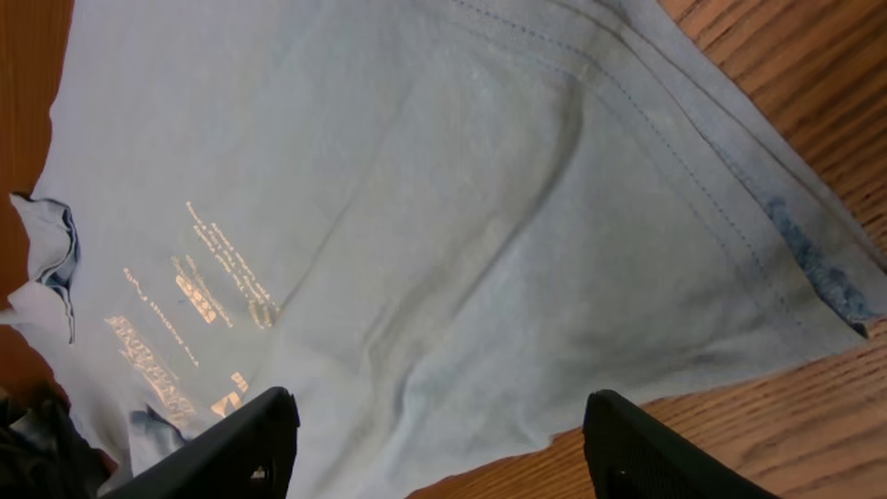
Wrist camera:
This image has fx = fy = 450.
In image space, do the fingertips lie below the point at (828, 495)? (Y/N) N
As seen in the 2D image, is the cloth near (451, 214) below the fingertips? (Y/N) N
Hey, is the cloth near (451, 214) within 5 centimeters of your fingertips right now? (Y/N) N
